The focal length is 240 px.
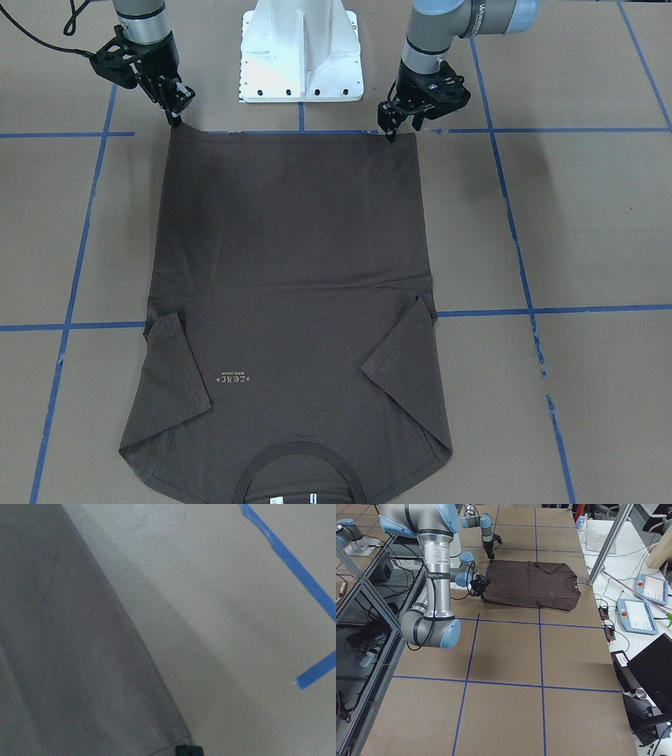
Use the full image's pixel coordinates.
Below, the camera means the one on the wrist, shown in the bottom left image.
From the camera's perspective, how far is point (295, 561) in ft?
0.673

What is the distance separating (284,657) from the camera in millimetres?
195

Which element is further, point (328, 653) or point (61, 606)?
point (61, 606)

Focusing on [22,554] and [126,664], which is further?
[22,554]

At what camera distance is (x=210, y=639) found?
20.5 cm

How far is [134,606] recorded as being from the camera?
8.55 inches

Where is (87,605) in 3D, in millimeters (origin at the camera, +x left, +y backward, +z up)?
(72, -217, 22)

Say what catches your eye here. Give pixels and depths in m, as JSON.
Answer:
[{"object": "shirt", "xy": [63, 662], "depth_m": 0.212}]

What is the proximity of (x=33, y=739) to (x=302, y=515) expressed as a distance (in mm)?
300

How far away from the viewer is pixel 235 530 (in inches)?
8.51

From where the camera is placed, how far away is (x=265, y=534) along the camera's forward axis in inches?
8.35

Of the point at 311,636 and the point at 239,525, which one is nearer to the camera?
the point at 311,636

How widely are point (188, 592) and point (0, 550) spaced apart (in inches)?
7.47

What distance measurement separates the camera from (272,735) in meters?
0.188

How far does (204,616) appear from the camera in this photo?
20.8cm

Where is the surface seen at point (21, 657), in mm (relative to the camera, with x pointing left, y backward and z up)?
(132, -218, -26)

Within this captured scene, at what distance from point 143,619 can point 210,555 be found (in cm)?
8.2

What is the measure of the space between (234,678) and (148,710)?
73mm
